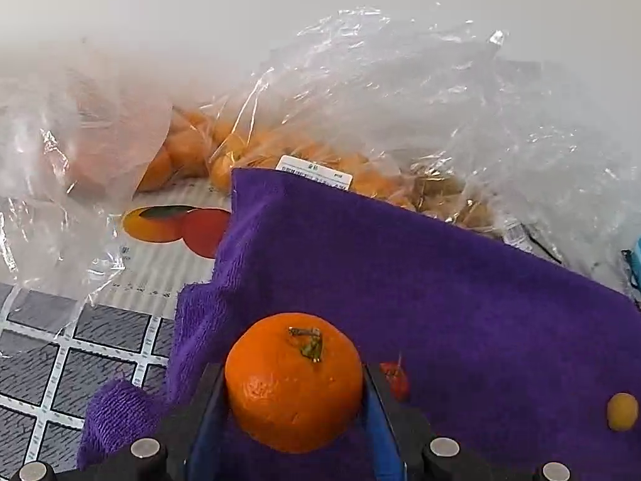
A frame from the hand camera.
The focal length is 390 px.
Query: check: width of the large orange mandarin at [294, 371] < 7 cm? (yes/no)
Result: Yes
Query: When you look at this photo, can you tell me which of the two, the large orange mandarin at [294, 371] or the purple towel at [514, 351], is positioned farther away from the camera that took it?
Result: The purple towel
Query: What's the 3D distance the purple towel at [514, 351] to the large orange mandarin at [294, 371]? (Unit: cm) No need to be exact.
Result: 19 cm
